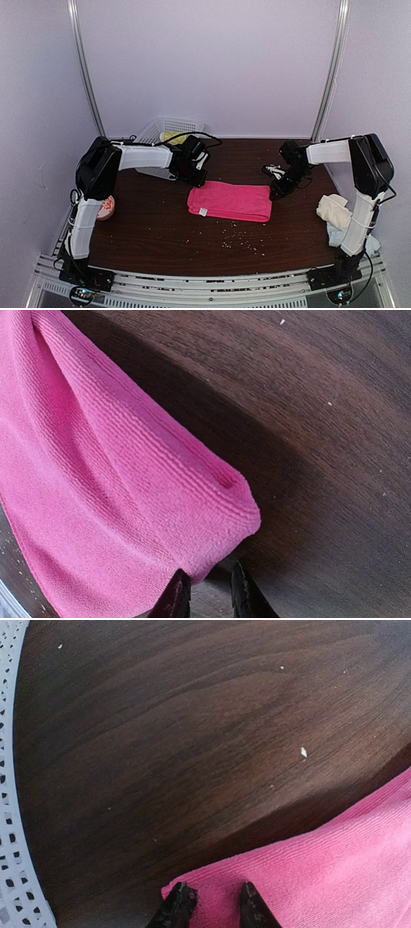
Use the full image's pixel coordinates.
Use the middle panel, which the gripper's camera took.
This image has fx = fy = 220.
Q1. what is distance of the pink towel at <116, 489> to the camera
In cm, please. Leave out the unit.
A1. 9

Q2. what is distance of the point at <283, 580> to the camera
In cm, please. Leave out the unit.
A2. 9

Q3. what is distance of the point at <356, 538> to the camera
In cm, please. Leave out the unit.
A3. 8

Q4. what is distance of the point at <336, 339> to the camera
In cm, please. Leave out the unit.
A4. 7

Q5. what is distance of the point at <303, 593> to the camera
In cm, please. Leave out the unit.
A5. 9

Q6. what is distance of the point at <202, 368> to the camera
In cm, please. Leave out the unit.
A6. 8

